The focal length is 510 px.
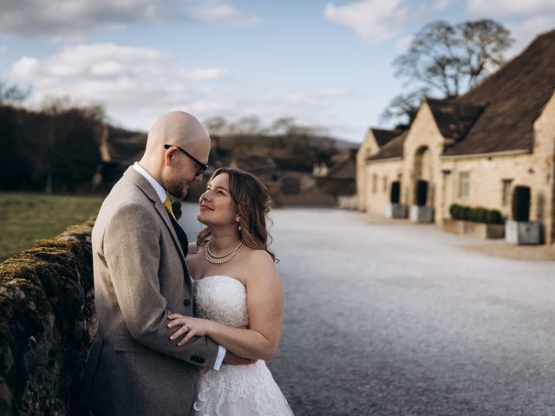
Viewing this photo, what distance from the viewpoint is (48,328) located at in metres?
2.20

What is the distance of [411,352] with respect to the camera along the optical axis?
6195mm

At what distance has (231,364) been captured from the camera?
9.05ft

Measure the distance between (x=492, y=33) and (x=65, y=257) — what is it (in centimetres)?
4779

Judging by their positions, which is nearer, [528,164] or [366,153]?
[528,164]

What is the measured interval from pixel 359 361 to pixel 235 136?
2827 inches

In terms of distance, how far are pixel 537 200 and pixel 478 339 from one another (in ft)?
45.6

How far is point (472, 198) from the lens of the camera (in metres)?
23.6

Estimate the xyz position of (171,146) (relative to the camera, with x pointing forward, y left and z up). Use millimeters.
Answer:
(2350, 492, 283)

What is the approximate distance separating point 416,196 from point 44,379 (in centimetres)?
2654

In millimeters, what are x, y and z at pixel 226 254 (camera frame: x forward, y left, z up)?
(2965, 297, -271)

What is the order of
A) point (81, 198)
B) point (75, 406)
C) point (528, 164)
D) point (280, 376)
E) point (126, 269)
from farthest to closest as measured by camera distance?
point (81, 198)
point (528, 164)
point (280, 376)
point (75, 406)
point (126, 269)

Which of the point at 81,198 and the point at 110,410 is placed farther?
the point at 81,198

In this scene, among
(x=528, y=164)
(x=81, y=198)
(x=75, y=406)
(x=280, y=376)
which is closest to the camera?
(x=75, y=406)

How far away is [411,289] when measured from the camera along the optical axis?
399 inches

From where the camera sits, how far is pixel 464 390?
5043mm

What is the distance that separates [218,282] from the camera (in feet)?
9.20

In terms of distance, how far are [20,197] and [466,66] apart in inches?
1471

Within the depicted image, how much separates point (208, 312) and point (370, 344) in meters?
4.14

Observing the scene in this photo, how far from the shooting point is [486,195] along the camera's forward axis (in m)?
22.4

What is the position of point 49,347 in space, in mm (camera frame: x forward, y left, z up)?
(2236, 1004, -618)

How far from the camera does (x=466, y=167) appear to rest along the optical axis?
24.1m
